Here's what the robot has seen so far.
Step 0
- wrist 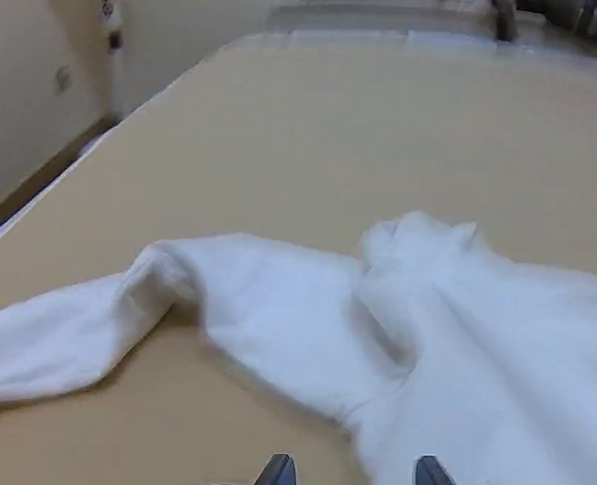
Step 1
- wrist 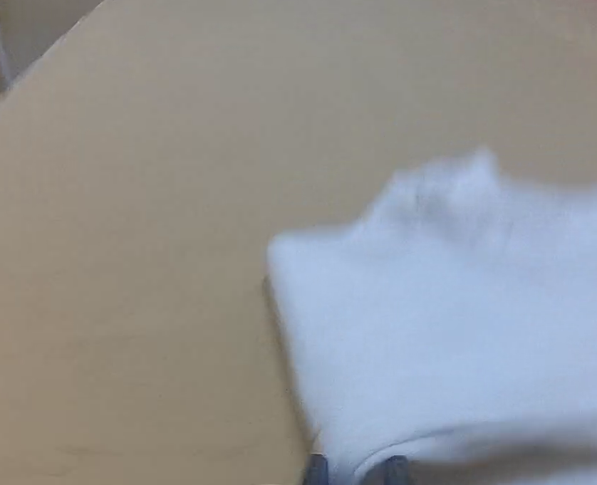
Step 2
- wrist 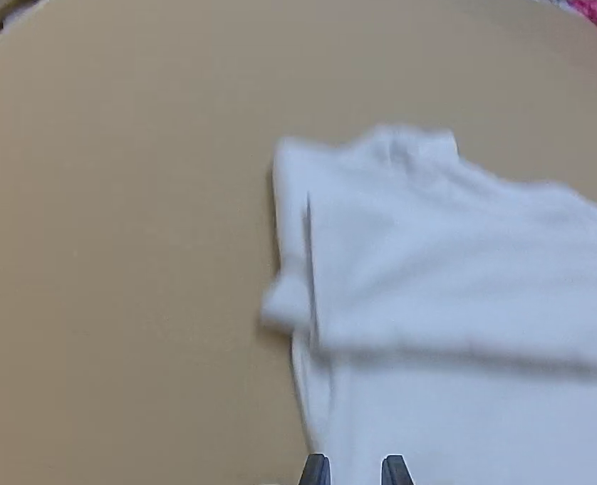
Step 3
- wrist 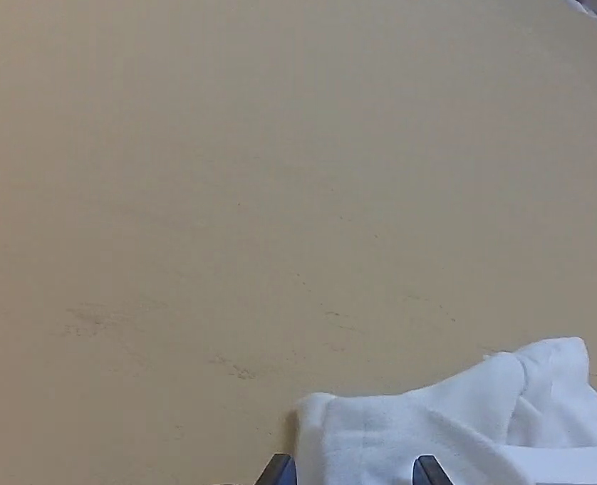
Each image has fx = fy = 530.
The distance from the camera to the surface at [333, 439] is 18.1 centimetres.
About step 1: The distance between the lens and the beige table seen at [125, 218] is 34.4 centimetres.
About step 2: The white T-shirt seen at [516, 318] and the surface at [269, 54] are 41.0 centimetres apart.
